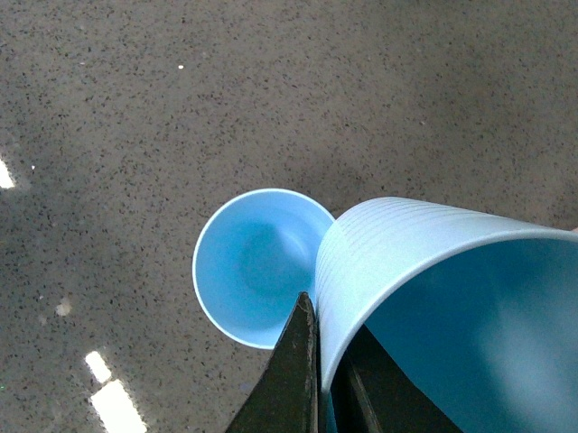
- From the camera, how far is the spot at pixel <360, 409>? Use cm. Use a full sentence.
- The distance from the camera to the spot at pixel <360, 409> is 6.4 cm.
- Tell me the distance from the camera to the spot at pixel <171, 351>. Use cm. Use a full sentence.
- From the viewpoint of this photo, the spot at pixel <171, 351> is 24.0 cm away.
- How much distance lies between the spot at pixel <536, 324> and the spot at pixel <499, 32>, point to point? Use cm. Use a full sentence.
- Taking depth into account, the spot at pixel <536, 324> and the spot at pixel <499, 32> are 27.1 cm apart.
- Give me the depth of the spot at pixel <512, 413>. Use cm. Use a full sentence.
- The camera depth at the spot at pixel <512, 413> is 11.3 cm.
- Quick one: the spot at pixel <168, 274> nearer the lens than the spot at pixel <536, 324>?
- Nope.
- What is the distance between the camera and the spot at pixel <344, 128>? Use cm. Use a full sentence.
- From the viewpoint of this photo, the spot at pixel <344, 128> is 26.8 cm away.
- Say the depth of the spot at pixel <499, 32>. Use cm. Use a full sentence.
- The depth of the spot at pixel <499, 32> is 28.8 cm.
